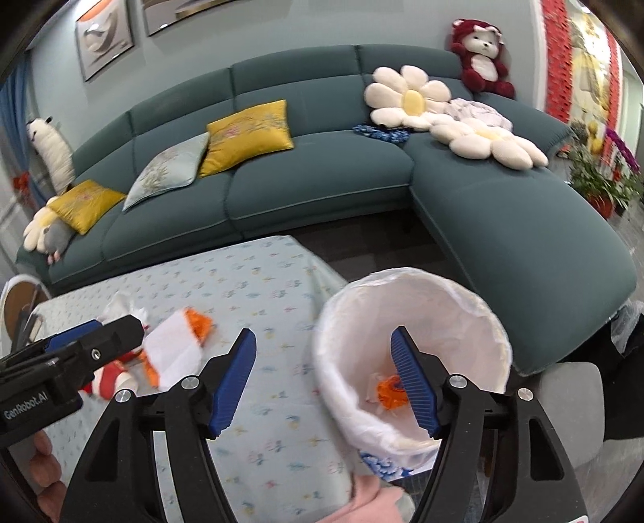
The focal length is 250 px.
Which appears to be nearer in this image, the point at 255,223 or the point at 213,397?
the point at 213,397

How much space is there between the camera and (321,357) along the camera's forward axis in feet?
0.903

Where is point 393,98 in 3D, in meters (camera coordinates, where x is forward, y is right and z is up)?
(1.031, 0.362, 0.891)

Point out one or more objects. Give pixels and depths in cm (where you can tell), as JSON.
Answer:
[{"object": "teal sofa", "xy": [322, 169], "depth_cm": 82.2}, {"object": "trash bin", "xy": [446, 328], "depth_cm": 37.4}, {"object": "crumpled orange wrapper", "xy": [388, 392]}]

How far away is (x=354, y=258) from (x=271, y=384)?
2.657ft

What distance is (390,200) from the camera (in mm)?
891

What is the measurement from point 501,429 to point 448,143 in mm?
996

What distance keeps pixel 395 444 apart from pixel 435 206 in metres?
0.665

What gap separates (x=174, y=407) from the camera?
6.2cm

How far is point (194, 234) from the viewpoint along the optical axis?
2.809ft

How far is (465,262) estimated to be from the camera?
55.5cm

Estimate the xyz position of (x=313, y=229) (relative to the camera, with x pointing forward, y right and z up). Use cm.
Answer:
(120.7, -4.7, 20.3)

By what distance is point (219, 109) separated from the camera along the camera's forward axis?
42.45 inches

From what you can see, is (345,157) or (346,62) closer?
(345,157)

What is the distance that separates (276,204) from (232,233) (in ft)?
0.720

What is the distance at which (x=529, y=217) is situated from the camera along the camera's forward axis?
48.2 cm

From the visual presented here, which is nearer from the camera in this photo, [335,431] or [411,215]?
[335,431]

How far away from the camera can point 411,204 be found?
35.45 inches
